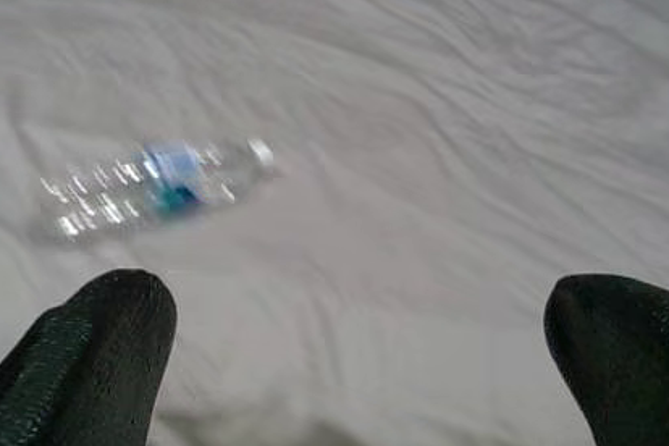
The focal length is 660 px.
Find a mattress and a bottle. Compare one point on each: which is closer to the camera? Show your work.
Mattress: at (492, 126), depth ≈ 67.9 cm
Bottle: at (165, 181), depth ≈ 52.0 cm
Compare the depths: 52.0 < 67.9
Answer: bottle
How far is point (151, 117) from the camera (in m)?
0.65
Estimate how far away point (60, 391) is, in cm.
6.5
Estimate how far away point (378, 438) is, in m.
0.40
